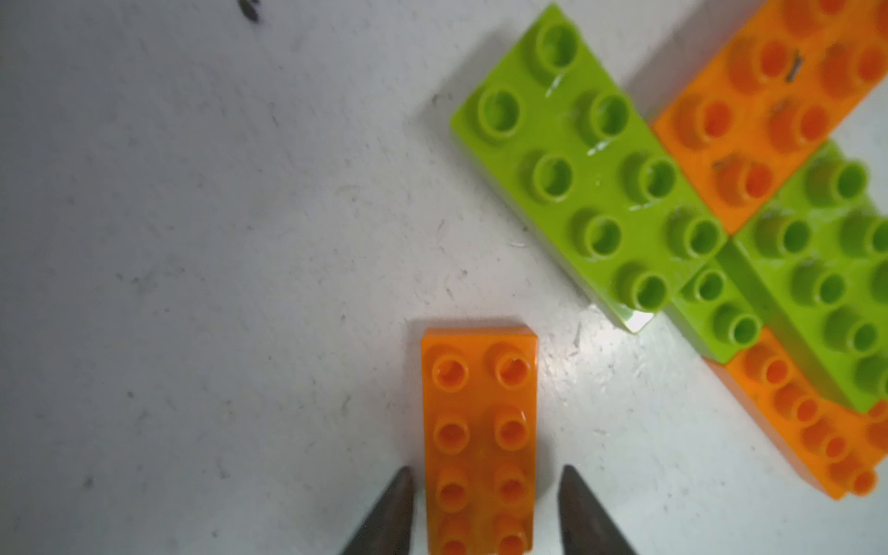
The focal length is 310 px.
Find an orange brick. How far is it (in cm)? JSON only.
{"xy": [763, 107], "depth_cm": 7.1}
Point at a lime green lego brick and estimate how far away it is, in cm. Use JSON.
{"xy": [575, 160], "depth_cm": 6.9}
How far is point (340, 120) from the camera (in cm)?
7.6
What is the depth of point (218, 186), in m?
0.076
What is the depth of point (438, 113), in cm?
7.7
